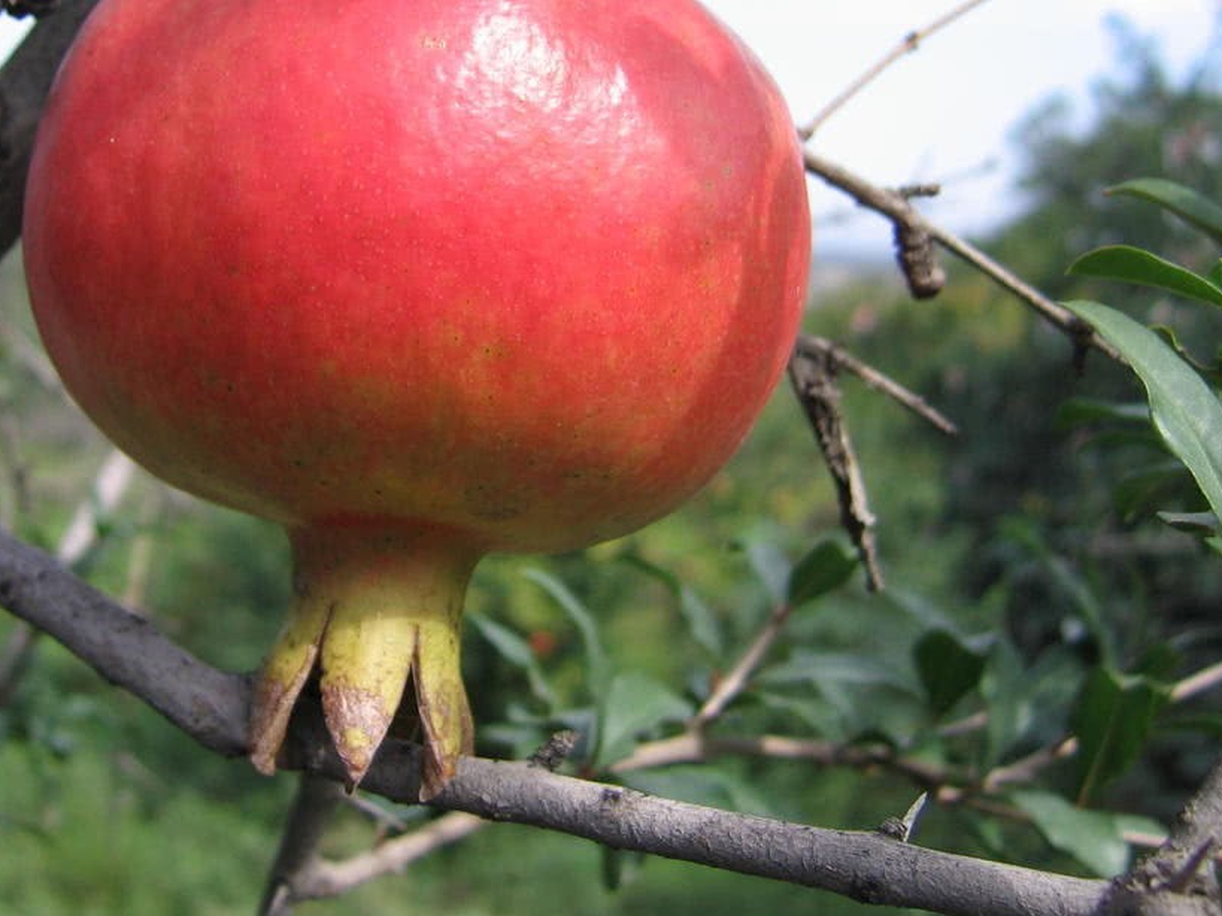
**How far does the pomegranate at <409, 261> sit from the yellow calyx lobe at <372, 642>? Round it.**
approximately 2 inches

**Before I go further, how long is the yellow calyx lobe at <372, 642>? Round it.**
approximately 1 inch

